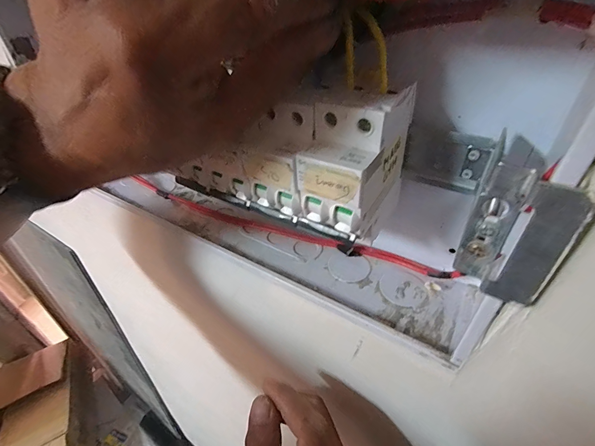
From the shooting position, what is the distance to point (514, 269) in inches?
4.93

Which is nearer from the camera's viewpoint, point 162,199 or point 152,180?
point 162,199

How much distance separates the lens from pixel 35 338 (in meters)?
1.17

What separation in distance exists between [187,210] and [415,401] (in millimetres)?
270

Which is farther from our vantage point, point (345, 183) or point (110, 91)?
point (345, 183)

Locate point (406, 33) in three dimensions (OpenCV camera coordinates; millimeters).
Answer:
(58, -100, 163)

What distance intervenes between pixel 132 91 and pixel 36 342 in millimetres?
1514

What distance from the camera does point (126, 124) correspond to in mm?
120

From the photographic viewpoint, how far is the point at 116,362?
1116 mm

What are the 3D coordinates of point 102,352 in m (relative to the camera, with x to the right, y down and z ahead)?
(-0.705, 0.467, 1.110)

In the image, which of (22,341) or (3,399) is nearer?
(3,399)

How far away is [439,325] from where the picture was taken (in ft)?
0.66

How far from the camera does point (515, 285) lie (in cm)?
12.8

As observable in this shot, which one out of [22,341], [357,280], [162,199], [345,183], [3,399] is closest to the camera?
[345,183]

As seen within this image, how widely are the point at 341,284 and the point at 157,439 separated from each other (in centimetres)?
116.5

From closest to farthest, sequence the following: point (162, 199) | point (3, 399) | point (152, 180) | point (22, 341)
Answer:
point (162, 199)
point (152, 180)
point (3, 399)
point (22, 341)

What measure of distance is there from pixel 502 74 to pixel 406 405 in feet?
0.82

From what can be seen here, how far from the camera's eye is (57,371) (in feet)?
3.37

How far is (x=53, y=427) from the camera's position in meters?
0.91

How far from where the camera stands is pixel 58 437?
2.926 ft

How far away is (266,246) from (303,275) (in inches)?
1.83

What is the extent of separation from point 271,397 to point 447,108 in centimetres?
22.2

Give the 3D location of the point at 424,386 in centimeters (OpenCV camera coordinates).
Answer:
(10.7, 13.8, 25.9)
